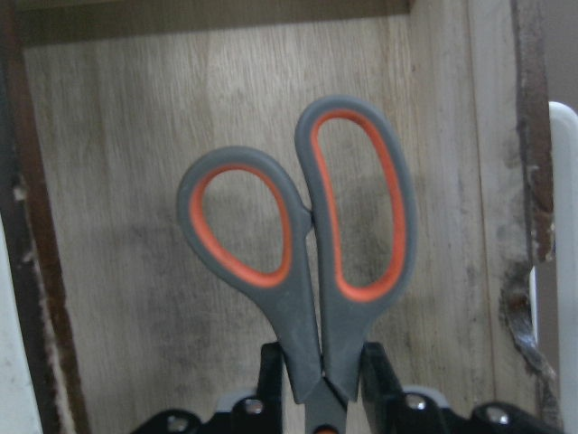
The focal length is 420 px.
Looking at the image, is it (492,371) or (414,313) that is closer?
(492,371)

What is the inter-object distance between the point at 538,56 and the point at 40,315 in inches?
7.02

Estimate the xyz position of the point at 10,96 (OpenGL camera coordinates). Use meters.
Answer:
(-0.081, 0.035, -0.120)

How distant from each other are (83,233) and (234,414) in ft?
0.43

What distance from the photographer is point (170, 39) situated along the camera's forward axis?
0.20 metres

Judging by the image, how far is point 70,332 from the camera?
133 millimetres

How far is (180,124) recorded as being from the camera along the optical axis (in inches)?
7.87

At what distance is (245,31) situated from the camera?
0.20m

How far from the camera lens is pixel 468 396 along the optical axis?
0.639 feet

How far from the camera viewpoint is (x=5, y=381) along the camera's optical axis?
117mm

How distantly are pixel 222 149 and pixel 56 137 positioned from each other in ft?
0.34

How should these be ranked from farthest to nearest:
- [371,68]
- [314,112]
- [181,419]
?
[371,68]
[314,112]
[181,419]

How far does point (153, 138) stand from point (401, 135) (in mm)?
121

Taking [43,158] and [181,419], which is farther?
[43,158]

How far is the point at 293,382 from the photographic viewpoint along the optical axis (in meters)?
0.15

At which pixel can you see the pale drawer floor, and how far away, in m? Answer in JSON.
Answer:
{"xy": [117, 181], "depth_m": 0.201}

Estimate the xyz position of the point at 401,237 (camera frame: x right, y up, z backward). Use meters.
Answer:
(0.039, -0.007, -0.148)

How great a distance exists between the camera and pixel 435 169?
20.1cm

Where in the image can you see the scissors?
[307,245]
